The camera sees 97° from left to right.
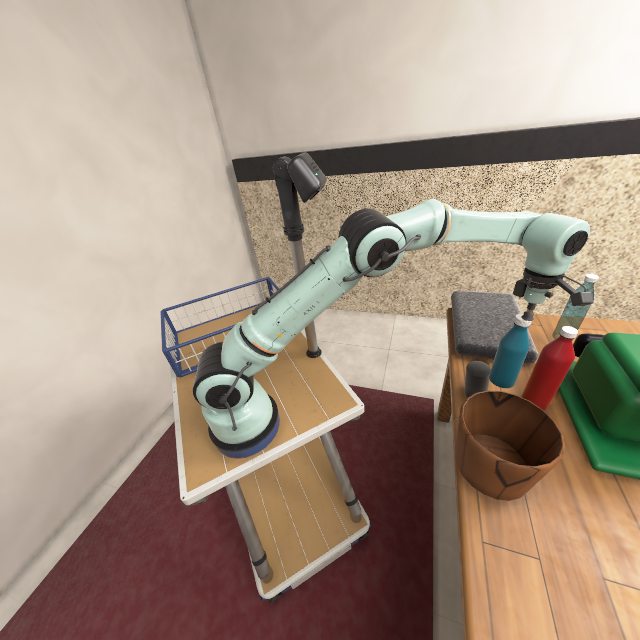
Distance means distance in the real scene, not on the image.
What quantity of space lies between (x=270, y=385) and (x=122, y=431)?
153.5 centimetres

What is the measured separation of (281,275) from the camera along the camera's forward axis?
2894 mm

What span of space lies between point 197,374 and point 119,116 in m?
1.84

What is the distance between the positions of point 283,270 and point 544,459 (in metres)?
2.49

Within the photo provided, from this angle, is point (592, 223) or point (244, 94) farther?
point (244, 94)

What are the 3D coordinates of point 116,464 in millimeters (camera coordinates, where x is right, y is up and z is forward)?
(-1273, -904, 1762)

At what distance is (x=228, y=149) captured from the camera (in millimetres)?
2400

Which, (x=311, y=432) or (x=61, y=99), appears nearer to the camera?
(x=311, y=432)

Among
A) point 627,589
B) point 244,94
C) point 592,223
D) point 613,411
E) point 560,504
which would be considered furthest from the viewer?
point 244,94

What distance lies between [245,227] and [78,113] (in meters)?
1.47

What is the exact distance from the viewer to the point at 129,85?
5.321ft

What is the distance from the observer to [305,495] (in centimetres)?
135.4

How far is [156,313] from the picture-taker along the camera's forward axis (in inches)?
76.11

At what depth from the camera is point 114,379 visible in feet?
5.58

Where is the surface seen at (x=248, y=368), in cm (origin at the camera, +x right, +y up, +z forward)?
(-14.4, -9.7, 56.6)

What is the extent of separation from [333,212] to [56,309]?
1.91m

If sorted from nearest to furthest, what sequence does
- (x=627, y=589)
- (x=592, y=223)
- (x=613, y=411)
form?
1. (x=627, y=589)
2. (x=613, y=411)
3. (x=592, y=223)

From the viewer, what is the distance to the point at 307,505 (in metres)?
1.32

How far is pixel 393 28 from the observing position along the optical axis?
1.68 metres

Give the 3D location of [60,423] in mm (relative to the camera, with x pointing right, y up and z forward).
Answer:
(-1340, -534, 1454)

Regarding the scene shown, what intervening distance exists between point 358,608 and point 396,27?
295.9cm

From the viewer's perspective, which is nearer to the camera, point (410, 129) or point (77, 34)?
point (77, 34)

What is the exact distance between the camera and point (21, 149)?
121.9cm
